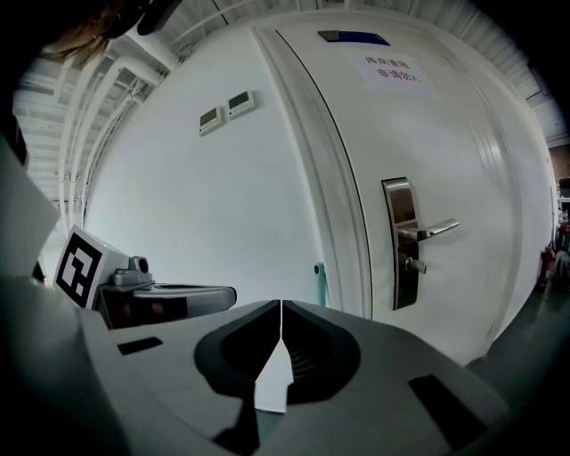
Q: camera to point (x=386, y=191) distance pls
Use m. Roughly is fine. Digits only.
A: 0.25
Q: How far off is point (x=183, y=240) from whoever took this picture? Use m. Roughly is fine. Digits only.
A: 0.38
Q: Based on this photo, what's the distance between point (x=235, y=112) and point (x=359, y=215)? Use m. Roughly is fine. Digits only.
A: 0.44
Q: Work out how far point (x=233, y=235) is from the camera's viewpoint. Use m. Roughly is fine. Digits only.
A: 0.34
